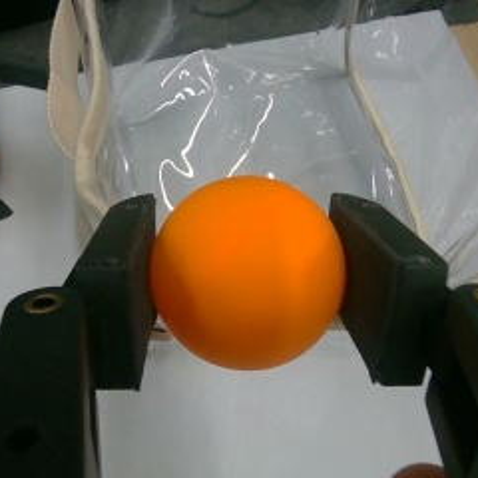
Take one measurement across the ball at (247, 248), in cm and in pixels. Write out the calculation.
Actual span ≈ 4.3 cm
Edge pixels: (247, 176), (247, 369)
Span in pixels = 369 - 176 = 193 px
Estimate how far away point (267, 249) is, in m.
0.09
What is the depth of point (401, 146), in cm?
36.3
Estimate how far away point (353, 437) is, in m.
0.29
